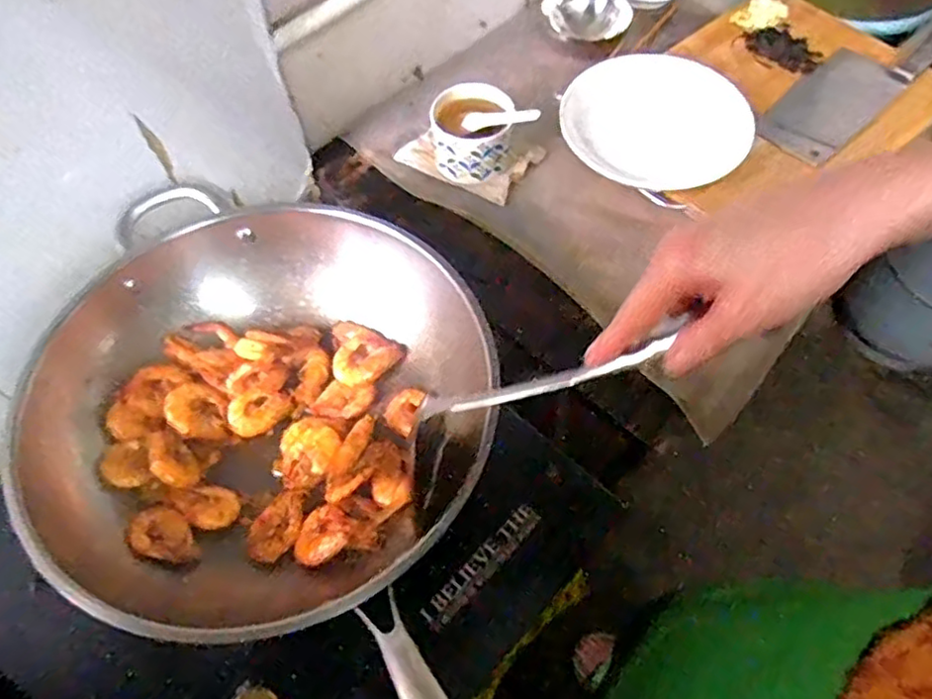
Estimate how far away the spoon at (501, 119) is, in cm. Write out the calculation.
Edges: (461, 124), (540, 110)
Actual size across the line of sight ≈ 8.4 cm
Size in pixels = √((540 - 461)² + (124 - 110)²) = 80 px
Focal length ≈ 650 px
Distance from the camera = focal length · actual size / size in pixels = 650 · 8.4 / 80 = 68.2 cm
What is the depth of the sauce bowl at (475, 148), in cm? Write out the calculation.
Edges: (465, 82), (465, 184)
Actual size across the line of sight ≈ 11.1 cm
Size in pixels = 184 - 82 = 102 px
Distance from the camera = focal length · actual size / size in pixels = 650 · 11.1 / 102 = 70.7 cm
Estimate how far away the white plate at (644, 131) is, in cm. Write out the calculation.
Edges: (558, 122), (756, 122)
Actual size across the line of sight ≈ 21.9 cm
Size in pixels = 756 - 558 = 198 px
Distance from the camera = focal length · actual size / size in pixels = 650 · 21.9 / 198 = 71.9 cm
